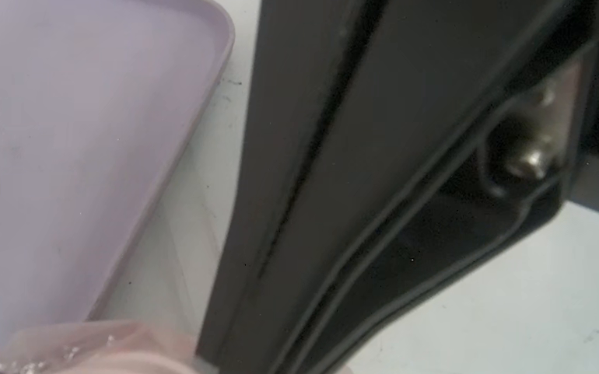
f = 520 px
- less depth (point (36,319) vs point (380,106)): Point (380,106).
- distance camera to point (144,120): 25.8 centimeters.
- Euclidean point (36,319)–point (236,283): 15.2 centimeters.
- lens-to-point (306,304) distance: 7.6 centimeters.
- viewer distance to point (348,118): 7.6 centimeters.
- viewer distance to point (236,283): 7.9 centimeters.
